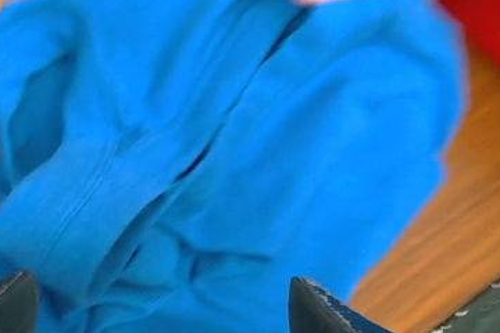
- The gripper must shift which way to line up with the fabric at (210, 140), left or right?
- Right, that's it.
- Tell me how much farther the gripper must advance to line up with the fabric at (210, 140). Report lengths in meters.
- Estimated 0.099 m.
